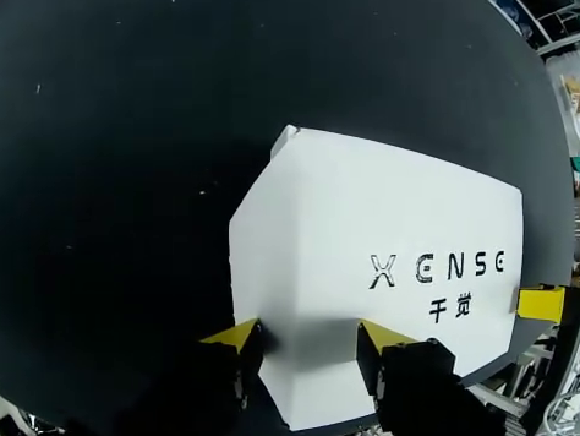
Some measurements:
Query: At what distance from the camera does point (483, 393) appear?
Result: 85cm
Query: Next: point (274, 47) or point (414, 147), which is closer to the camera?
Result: point (274, 47)
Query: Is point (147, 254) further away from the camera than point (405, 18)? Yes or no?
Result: no
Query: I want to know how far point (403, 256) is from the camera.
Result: 11cm
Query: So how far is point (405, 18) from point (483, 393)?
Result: 162cm
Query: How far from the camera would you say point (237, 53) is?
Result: 14cm
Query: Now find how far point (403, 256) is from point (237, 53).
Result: 15cm
